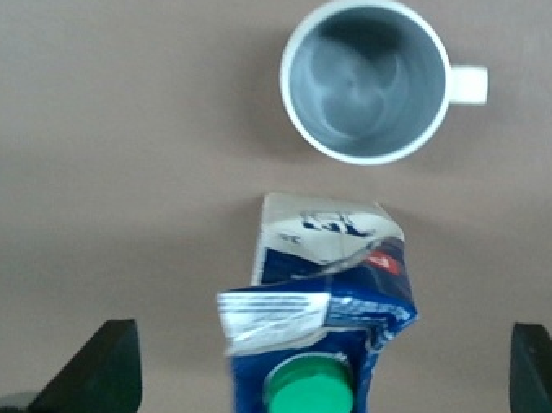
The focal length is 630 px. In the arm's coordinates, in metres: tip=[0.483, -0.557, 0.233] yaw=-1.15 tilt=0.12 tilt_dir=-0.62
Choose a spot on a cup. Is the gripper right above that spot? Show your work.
Cup: at (363, 77)
Spot straight below the gripper: (319, 302)
Offset right in the picture ≈ 0.035 m
Offset up in the picture ≈ 0.086 m
Picture right, in the arm's axes = (cos(yaw), sin(yaw)) = (cos(-1.15), sin(-1.15)) = (0.408, -0.913)
Picture up, in the arm's axes = (-sin(yaw), cos(yaw)) = (0.913, 0.408)
Move = offset right · picture right + offset up · picture up = 0.035 · (0.408, -0.913) + 0.086 · (0.913, 0.408) = (0.093, 0.003) m
New position = tip + move = (0.483, -0.557) + (0.093, 0.003) = (0.576, -0.554) m
Distance to move = √(0.093² + 0.003²) = 0.093 m
Lined up (within 0.02 m)? 0.093 ≥ 0.02, so no
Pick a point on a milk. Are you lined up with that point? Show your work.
Milk: at (313, 365)
Spot straight below the gripper: (319, 302)
Offset right in the picture ≈ -0.003 m
Offset up in the picture ≈ -0.021 m
Picture right, in the arm's axes = (cos(yaw), sin(yaw)) = (cos(-1.15), sin(-1.15)) = (0.408, -0.913)
Picture up, in the arm's axes = (-sin(yaw), cos(yaw)) = (0.913, 0.408)
Move = offset right · picture right + offset up · picture up = -0.003 · (0.408, -0.913) + (-0.021) · (0.913, 0.408) = (-0.020, -0.006) m
New position = tip + move = (0.483, -0.557) + (-0.020, -0.006) = (0.463, -0.563) m
Distance to move = √((-0.020)² + (-0.006)²) = 0.021 m
Lined up (within 0.02 m)? 0.021 ≥ 0.02, so no
